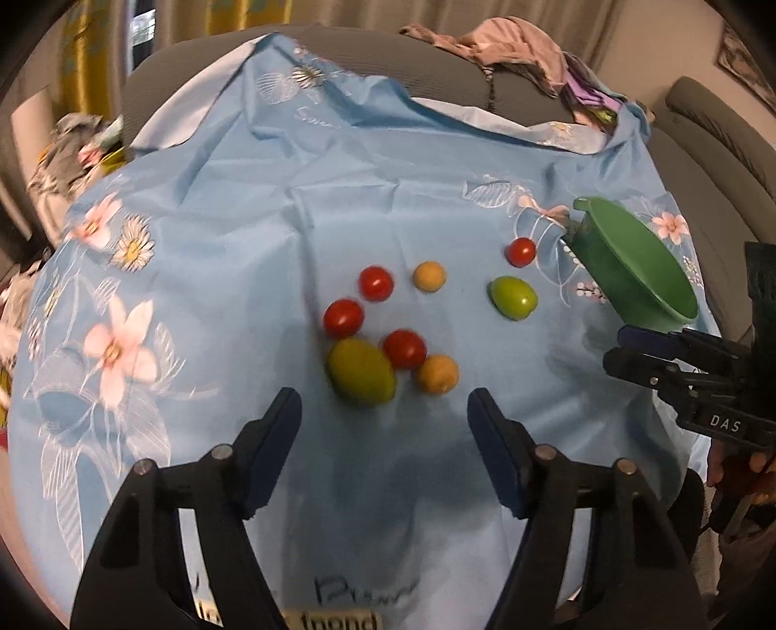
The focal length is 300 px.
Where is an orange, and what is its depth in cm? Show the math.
Position in the image: (437, 375)
Opposite edges: (426, 391), (452, 358)
Size in the image = √((452 − 426)² + (391 − 358)²) = 42 px
True size ≈ 2.7 cm
Distance = focal length × true size ÷ size in the image = 300 × 2.7 ÷ 42 = 19.3 cm
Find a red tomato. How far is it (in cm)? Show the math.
Position in the image: (343, 318)
Opposite edges: (323, 323), (364, 313)
Size in the image = √((364 − 323)² + (323 − 313)²) = 42 px
True size ≈ 2.8 cm
Distance = focal length × true size ÷ size in the image = 300 × 2.8 ÷ 42 = 20.0 cm
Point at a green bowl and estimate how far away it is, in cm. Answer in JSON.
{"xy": [629, 281], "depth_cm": 21.5}
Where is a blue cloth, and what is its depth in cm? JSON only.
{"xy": [187, 291], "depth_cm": 19.4}
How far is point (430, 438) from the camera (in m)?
0.170
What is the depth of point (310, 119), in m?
0.422
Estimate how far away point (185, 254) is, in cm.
20.7
